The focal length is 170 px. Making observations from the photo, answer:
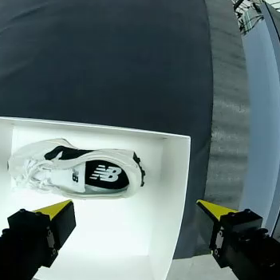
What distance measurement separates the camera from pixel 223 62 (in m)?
0.384

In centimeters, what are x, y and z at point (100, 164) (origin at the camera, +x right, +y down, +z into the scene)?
(-7.3, 4.5, 30.9)

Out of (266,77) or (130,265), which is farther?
(266,77)

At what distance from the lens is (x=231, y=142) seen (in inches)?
15.10

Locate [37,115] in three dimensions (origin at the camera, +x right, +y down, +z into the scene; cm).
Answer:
(-23.7, -5.6, 33.9)

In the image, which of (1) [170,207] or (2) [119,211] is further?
(2) [119,211]

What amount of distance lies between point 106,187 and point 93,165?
47 mm

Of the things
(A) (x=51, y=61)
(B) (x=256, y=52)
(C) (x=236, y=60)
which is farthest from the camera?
(B) (x=256, y=52)

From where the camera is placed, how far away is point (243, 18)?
3.814 ft

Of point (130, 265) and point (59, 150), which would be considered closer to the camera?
point (59, 150)

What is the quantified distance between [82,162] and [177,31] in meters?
0.394

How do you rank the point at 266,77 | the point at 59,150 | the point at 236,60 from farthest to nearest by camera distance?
the point at 266,77 → the point at 236,60 → the point at 59,150

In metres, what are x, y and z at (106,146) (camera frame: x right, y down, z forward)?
(-0.071, 0.015, 0.351)

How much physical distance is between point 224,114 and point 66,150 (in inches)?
14.51

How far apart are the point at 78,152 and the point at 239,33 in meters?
0.581

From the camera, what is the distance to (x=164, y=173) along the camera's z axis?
1.105ft

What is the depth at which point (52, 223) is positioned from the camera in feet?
0.231

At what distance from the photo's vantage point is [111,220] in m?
0.347

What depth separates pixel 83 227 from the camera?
1.117 feet

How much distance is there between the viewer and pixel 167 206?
0.284 metres

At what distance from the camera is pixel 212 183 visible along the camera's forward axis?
37.8 cm

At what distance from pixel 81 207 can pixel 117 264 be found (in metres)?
0.162

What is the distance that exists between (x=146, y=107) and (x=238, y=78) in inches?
11.06
